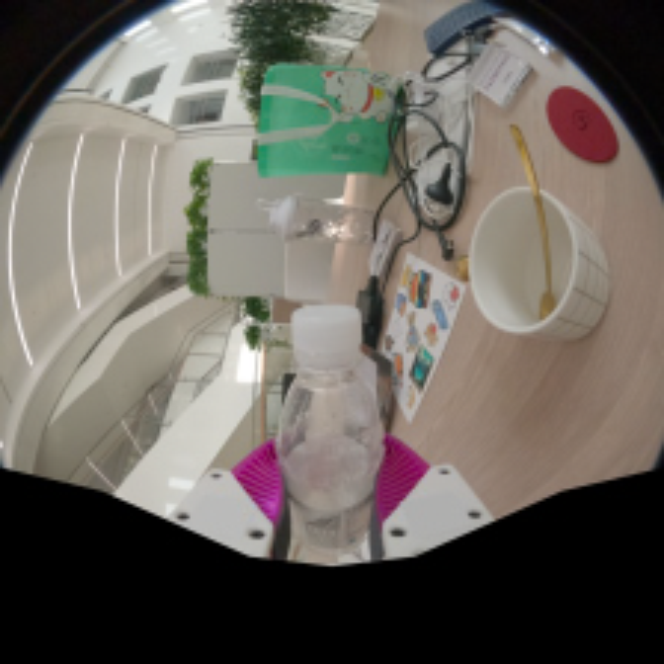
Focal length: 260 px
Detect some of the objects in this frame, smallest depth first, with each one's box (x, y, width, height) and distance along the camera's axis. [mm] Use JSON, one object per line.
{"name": "sticker sheet", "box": [382, 255, 83, 166], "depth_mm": 322}
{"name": "black power cable", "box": [374, 104, 91, 192], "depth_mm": 355}
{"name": "clear glass bottle", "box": [258, 196, 116, 47], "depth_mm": 422}

